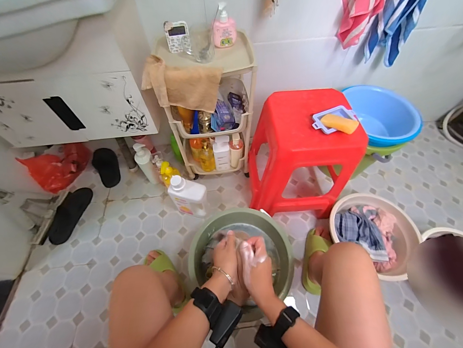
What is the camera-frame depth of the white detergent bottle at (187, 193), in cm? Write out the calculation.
Edge pixels: (182, 177), (182, 213)
Real size parallel to the image plane ≈ 15.7 cm
Size in the image = 213 − 177 = 36 px
Focal length ≈ 200 px
Depth = focal length × real size ÷ size in the image = 200 × 15.7 ÷ 36 = 87.2 cm
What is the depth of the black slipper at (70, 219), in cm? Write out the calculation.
Edge pixels: (86, 187), (52, 244)
Real size parallel to the image plane ≈ 32.5 cm
Size in the image = √((86 − 52)² + (244 − 187)²) = 66 px
Depth = focal length × real size ÷ size in the image = 200 × 32.5 ÷ 66 = 98.5 cm
